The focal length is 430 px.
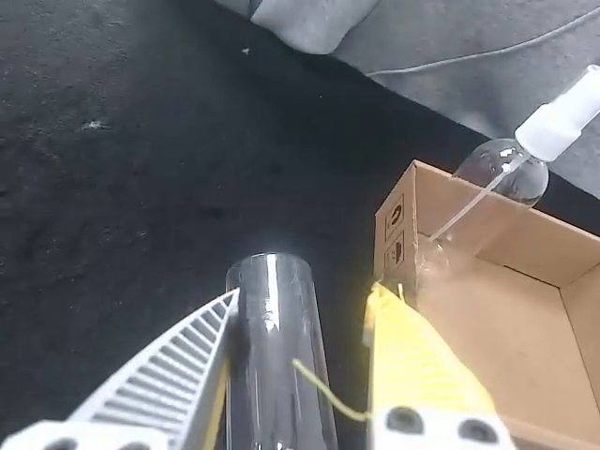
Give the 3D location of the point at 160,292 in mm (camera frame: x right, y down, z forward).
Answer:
(-66, 36, 217)

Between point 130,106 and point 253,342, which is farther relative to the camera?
point 130,106

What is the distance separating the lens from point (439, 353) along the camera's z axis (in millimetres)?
96

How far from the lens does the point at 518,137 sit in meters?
0.214

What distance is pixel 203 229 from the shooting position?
0.250 m

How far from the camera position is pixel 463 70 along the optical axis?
38.8cm

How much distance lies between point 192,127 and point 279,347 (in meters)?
0.184

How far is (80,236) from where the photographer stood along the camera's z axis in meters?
0.221

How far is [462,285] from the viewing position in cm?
28.9

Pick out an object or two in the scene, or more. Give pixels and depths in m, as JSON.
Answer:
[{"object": "open bottle", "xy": [277, 355], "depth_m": 0.172}]

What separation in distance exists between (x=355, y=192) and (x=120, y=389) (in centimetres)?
25.0

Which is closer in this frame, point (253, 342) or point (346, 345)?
point (253, 342)

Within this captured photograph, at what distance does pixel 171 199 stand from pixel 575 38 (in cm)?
33.3

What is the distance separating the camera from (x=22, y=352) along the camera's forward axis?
18.0cm

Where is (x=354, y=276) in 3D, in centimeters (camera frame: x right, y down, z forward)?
(4.0, 3.5, 26.7)

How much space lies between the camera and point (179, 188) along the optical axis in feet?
0.860

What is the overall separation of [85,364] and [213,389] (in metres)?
0.109

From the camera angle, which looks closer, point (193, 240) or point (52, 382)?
point (52, 382)
